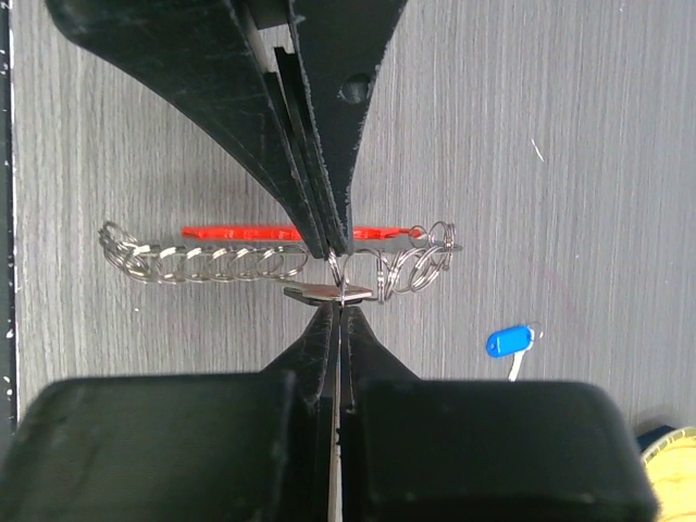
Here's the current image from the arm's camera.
Which object, the spot at [592, 123] or the spot at [352, 334], has more distance to the camera?
Answer:
The spot at [592, 123].
How far is the spot at [352, 334] located from the spot at [579, 65]?
Answer:
About 40 centimetres.
How much is the distance from the spot at [108, 122] to the spot at [628, 414]?
Answer:
About 55 centimetres.
Are the camera and the spot at [107, 415] separated by more than 8 centimetres?
Answer:
No.
In this picture, how far from the camera is the spot at [579, 65]?
Answer:
About 38 centimetres.
How much is the distance from the spot at [112, 112] to the spot at [107, 415]?
Answer:
About 25 centimetres.
